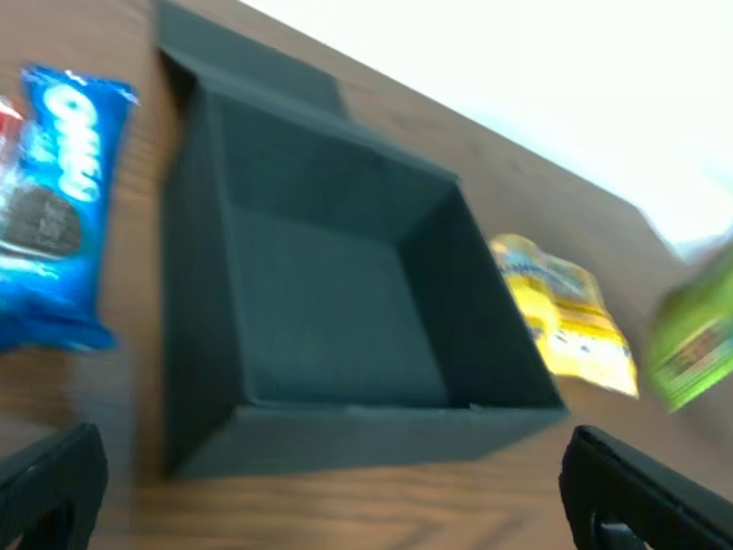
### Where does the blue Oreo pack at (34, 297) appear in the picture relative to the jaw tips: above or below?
above

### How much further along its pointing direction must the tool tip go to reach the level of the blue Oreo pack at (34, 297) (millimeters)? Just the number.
98

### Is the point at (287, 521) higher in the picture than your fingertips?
no

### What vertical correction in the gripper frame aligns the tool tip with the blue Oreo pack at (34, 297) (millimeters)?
down by 20

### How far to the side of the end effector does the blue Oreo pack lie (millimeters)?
left by 114

